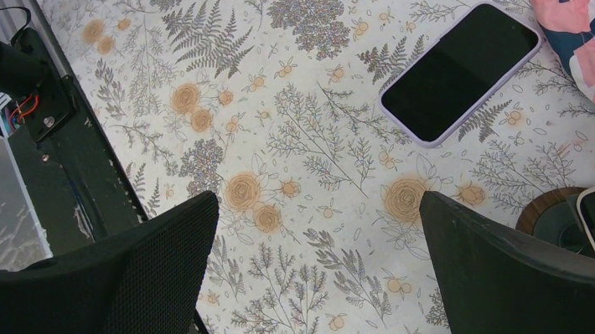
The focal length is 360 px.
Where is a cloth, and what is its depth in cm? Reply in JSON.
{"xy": [235, 51], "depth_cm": 43.9}
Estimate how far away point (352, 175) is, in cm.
35.8
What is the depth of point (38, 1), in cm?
58.1
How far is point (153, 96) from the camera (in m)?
0.457
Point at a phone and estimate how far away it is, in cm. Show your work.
Pixel: (487, 44)
Edge pixels: (401, 127), (515, 19)
Size in the image = √((515 − 401)² + (127 − 19)²) = 157 px
True size ≈ 14.9 cm
Distance = focal length × true size / size in the image = 360 × 14.9 / 157 = 34.2 cm
